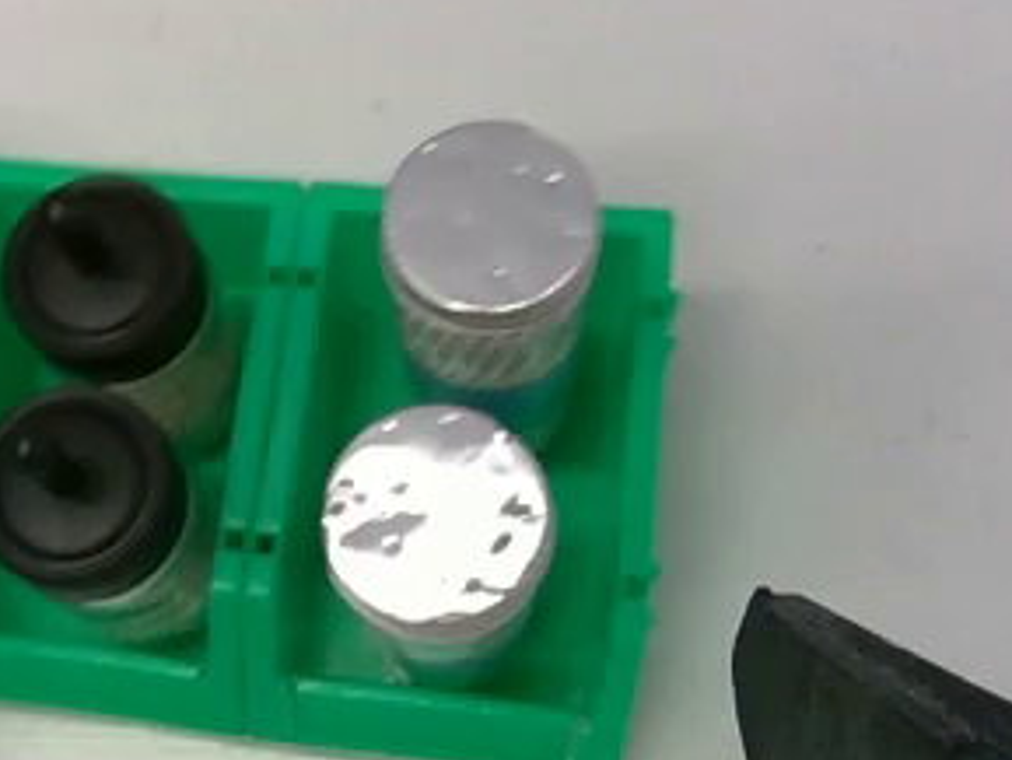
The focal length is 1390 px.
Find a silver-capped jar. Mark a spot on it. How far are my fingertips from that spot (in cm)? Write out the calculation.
Where the fingertips would meet: pixel (313, 622), depth ≈ 14.9 cm
Silver-capped jar: pixel (439, 523), depth ≈ 30.4 cm
Ahead = object depth - fingertip depth = 30.4 - 14.9 = 15.5 cm
Right of the fingertips ≈ 2.8 cm
Down from the fingertips ≈ 0.0 cm
Total distance = sqrt(ahead^2 + right^2 + down^2) = sqrt(15.5^2 + 2.8^2 + 0.0^2) = 15.8 cm
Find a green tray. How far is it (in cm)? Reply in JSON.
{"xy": [562, 681], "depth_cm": 37.1}
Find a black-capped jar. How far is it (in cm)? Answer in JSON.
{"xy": [103, 274], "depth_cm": 31.6}
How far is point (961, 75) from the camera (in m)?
0.426
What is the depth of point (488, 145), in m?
0.302
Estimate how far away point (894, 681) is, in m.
0.109
